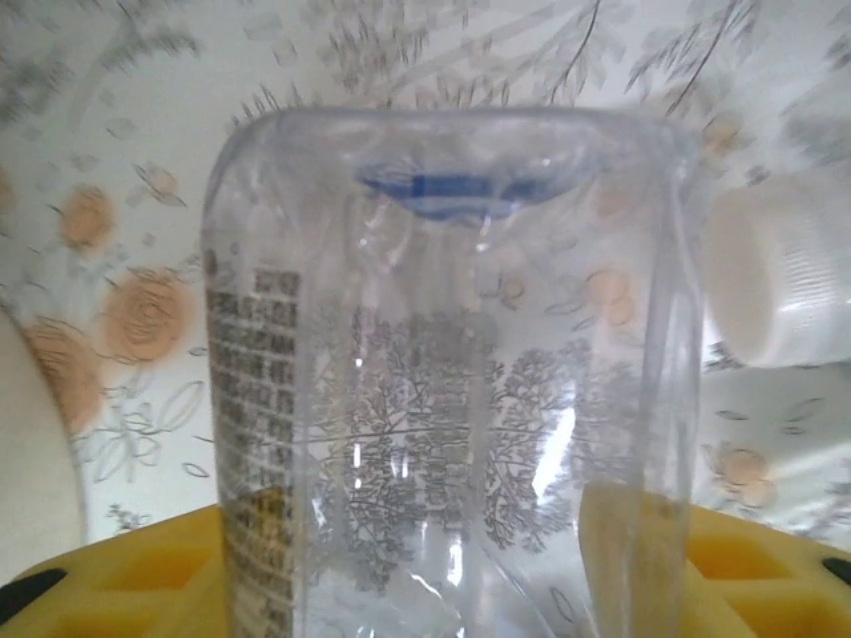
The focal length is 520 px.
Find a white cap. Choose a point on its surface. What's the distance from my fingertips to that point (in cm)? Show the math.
Where the fingertips would meet: at (440, 509), depth ≈ 9.4 cm
White cap: at (778, 238), depth ≈ 9.6 cm
Ahead = object depth - fingertip depth = 9.6 - 9.4 = 0.2 cm
Right of the fingertips ≈ 6.4 cm
Down from the fingertips ≈ -5.0 cm
Total distance = sqrt(ahead^2 + right^2 + down^2) = sqrt(0.2^2 + 6.4^2 + (-5.0)^2) = 8.1 cm
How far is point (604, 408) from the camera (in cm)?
14.3
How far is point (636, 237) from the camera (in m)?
0.14
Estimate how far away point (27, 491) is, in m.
0.15
